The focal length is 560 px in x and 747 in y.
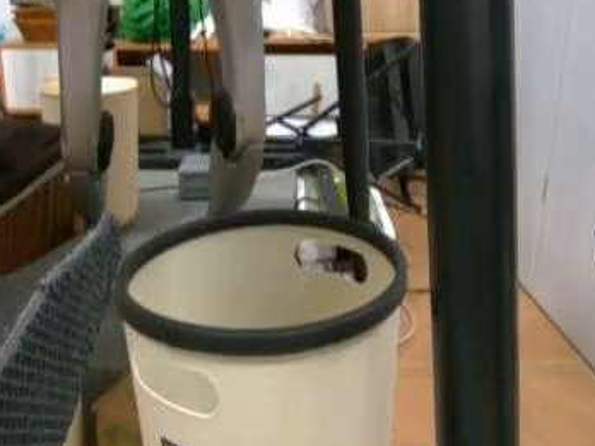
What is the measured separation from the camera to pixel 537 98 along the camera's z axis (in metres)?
1.351

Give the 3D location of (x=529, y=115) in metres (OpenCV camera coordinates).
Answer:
(0.584, -0.203, 1.389)

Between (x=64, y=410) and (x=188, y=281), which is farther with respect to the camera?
(x=188, y=281)

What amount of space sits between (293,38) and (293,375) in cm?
207.0

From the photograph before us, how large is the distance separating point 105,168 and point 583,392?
3.301 ft

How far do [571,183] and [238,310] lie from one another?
95.3 cm

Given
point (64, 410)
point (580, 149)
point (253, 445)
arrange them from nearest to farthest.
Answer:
point (64, 410), point (253, 445), point (580, 149)

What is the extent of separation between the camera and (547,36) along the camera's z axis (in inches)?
51.45

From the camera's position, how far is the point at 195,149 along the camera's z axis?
194.1cm

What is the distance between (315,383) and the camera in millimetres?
359

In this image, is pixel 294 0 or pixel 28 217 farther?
pixel 294 0

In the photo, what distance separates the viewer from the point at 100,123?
105.1 centimetres

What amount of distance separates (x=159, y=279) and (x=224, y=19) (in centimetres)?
57.7

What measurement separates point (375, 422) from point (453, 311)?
12.8 cm

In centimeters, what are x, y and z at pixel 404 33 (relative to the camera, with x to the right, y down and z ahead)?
(43.4, -57.7, 224.6)

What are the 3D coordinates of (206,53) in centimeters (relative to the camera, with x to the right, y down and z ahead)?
(-37.2, -51.7, 225.8)

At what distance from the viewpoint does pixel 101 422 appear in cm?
69.1

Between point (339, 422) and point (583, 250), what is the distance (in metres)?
0.992

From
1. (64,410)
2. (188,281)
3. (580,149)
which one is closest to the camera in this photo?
(64,410)

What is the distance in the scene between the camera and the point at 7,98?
2.315 metres

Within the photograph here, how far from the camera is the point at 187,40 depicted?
5.969 feet

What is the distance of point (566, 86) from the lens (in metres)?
1.229

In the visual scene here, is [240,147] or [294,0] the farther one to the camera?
[294,0]
